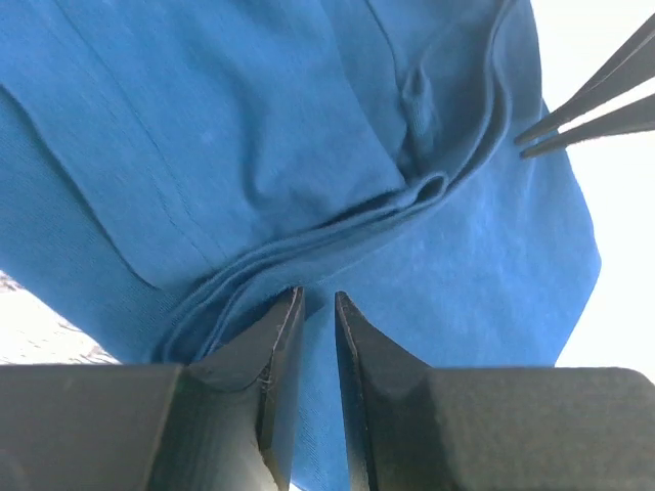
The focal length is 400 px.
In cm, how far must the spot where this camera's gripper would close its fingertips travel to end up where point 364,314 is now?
2.9

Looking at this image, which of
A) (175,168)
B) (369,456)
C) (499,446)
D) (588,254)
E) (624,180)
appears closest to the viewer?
(499,446)

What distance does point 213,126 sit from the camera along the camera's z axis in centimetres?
12.6

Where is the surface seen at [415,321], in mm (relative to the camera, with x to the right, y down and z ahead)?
(44, 34, 186)

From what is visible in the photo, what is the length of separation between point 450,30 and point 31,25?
160mm

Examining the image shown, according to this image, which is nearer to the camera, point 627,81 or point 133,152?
point 133,152

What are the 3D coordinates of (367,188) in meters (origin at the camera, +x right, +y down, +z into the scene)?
(0.018, -0.022, 0.149)

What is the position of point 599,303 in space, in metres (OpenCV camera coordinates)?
(0.226, 0.044, 0.321)

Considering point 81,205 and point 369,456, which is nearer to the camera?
point 369,456

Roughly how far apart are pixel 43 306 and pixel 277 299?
0.07 m

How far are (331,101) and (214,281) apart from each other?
2.87 inches

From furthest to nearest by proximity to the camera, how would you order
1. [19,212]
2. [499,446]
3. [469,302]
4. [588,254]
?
[588,254] → [469,302] → [19,212] → [499,446]

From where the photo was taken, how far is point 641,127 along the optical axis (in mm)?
148

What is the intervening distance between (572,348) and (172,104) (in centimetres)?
32.3

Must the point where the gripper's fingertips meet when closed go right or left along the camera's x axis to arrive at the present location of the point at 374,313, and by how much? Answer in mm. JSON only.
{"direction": "right", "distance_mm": 25}

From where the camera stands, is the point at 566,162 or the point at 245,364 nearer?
the point at 245,364

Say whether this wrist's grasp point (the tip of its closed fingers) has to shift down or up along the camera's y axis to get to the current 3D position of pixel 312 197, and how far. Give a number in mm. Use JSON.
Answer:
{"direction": "up", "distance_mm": 36}

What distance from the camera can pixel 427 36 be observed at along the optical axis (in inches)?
6.86

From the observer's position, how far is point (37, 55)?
0.322 feet

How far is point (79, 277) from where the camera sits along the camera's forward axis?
111mm

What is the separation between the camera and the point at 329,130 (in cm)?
14.0

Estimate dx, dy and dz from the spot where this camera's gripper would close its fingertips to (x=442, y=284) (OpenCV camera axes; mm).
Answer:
(61, -1, 45)

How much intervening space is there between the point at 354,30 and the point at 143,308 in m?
0.13

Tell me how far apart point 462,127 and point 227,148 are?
4.19 inches

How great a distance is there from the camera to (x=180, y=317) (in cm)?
12.6

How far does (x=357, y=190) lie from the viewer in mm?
147

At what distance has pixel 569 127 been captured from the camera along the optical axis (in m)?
0.18
